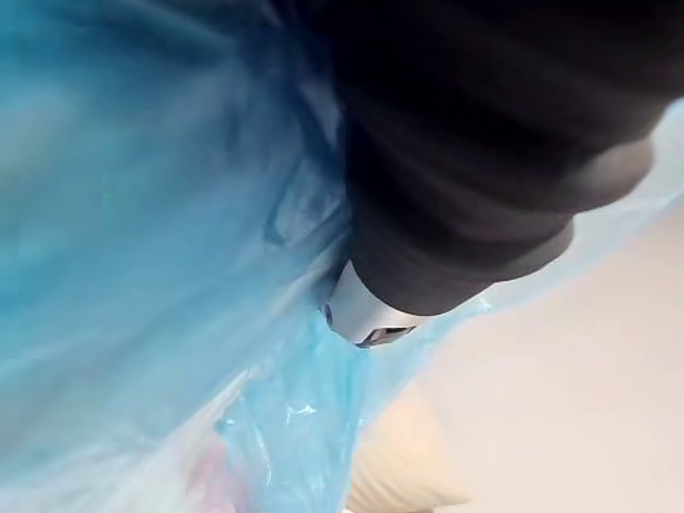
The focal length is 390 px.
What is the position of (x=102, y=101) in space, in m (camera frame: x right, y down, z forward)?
(-0.044, -0.028, 0.076)

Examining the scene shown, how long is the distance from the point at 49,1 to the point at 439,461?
0.99 m

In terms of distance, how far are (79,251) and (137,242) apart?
0.01 meters

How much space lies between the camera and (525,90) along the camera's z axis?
4.5cm

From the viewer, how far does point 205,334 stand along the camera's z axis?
0.11 metres

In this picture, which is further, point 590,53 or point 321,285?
point 321,285

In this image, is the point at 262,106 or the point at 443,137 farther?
the point at 262,106

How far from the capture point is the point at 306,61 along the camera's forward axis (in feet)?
0.25

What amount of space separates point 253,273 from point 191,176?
28 millimetres

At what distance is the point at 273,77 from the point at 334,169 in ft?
0.07

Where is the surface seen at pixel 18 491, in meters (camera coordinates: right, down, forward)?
(-0.099, 0.072, 0.123)

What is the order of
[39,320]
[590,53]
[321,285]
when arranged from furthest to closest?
[321,285]
[39,320]
[590,53]

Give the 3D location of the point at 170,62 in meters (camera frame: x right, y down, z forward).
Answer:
(-0.031, -0.035, 0.075)

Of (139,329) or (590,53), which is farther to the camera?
(139,329)

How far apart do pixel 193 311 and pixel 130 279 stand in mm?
17

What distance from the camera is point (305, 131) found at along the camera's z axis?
8.7cm

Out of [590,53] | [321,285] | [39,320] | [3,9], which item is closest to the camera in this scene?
[590,53]

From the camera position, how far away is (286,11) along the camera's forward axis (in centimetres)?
6.6

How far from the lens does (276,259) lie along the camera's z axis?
100mm

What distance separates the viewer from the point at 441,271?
0.231 feet

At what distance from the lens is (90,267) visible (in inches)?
3.37

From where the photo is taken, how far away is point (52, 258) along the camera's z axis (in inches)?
3.24
